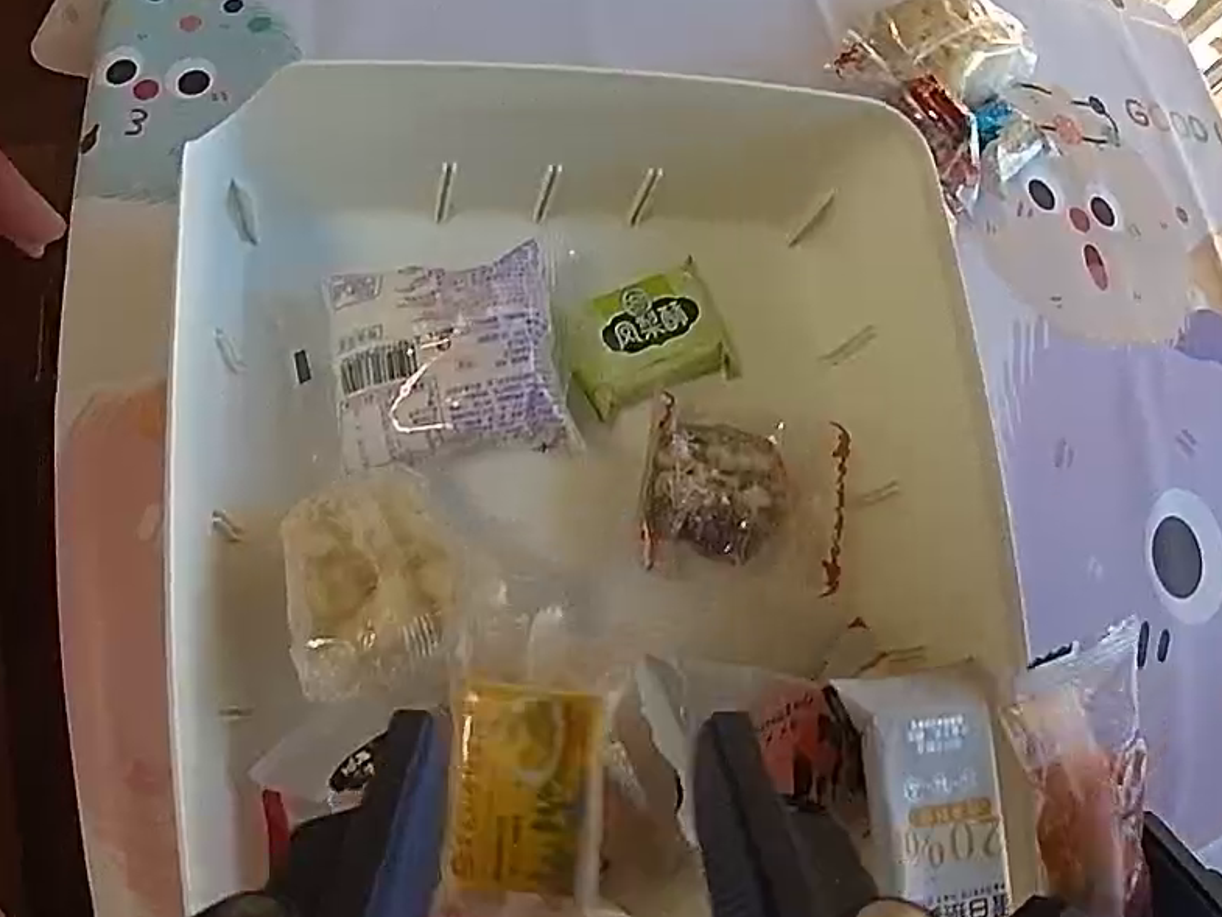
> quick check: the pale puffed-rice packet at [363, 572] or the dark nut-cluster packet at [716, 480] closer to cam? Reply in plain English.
The pale puffed-rice packet.
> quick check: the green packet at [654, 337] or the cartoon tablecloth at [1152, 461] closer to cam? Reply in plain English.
The green packet.
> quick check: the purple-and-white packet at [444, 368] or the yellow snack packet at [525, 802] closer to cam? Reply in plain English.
The yellow snack packet.
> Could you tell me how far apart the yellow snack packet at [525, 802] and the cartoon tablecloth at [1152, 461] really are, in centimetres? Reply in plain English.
Just about 40.8 cm.
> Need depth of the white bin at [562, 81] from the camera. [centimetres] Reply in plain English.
28.2 cm from the camera.
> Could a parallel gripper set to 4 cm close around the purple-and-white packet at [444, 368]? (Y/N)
N
